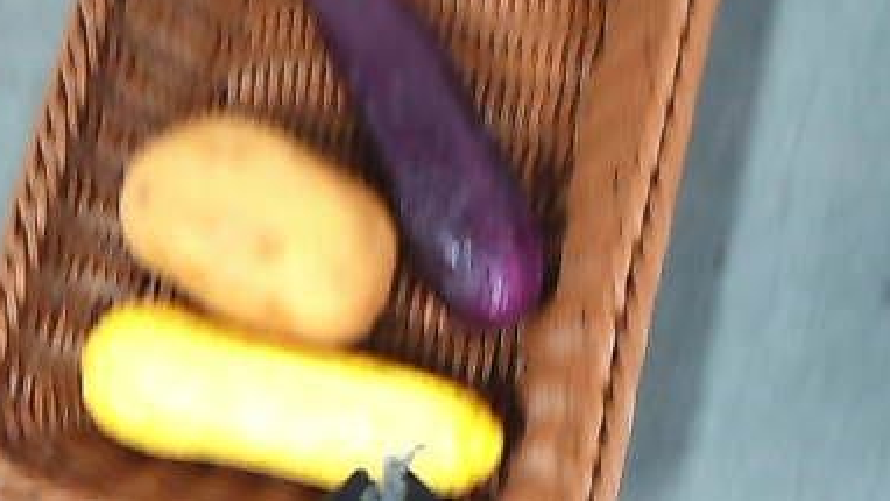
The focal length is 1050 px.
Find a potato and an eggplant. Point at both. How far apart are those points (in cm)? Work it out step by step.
Potato: at (280, 243), depth ≈ 29.8 cm
Eggplant: at (467, 222), depth ≈ 31.1 cm
Offset across the image ≈ 5.4 cm
Depth offset = 31.1 − 29.8 = 1.3 cm
Distance = √(offset across the image² + depth offset²) = √(5.4² + 1.3²) = 5.6 cm
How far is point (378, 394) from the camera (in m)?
0.31
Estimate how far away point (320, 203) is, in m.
0.30
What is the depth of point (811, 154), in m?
0.35
